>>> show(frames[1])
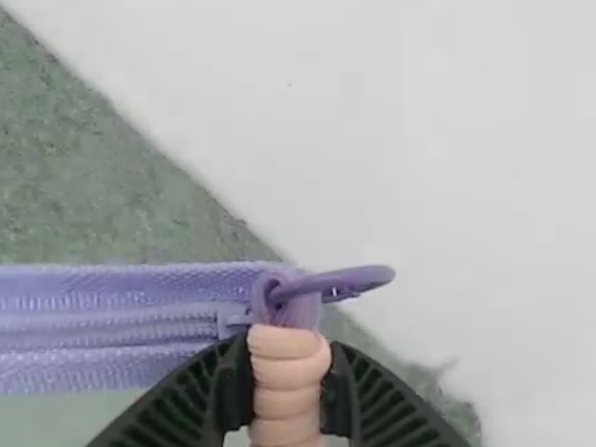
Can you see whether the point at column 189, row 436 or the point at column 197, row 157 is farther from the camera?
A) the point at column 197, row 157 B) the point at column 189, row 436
A) the point at column 197, row 157
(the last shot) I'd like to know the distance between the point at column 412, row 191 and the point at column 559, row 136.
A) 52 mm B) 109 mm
B) 109 mm
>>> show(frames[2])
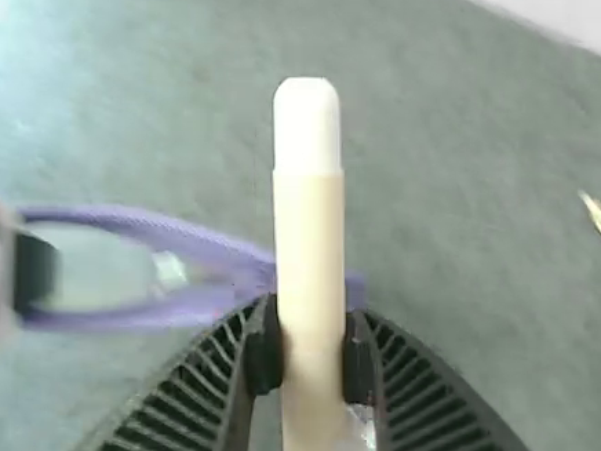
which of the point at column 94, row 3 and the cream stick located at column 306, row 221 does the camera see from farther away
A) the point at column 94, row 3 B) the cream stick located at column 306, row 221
A) the point at column 94, row 3
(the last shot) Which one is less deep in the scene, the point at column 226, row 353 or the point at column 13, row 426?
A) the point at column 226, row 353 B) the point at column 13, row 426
A) the point at column 226, row 353
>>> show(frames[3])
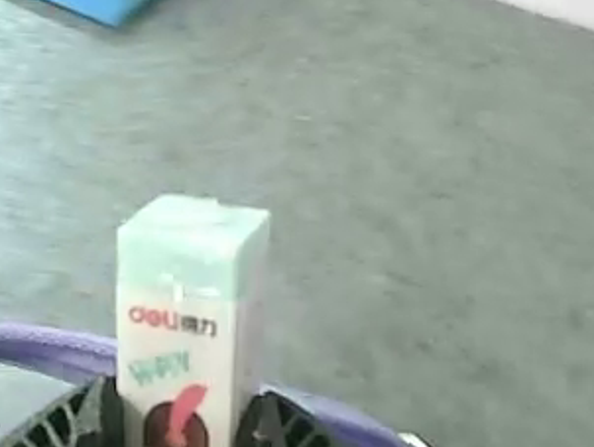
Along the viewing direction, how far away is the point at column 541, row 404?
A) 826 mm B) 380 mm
B) 380 mm
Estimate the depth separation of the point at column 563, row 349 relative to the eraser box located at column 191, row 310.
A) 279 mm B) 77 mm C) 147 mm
A) 279 mm
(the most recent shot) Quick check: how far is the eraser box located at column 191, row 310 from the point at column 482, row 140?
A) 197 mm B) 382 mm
B) 382 mm
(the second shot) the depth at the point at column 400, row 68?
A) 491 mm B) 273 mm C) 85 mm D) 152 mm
A) 491 mm
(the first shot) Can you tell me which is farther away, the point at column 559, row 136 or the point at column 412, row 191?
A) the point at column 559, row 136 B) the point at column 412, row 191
B) the point at column 412, row 191
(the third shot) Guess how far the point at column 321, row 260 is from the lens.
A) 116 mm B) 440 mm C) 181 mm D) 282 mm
B) 440 mm
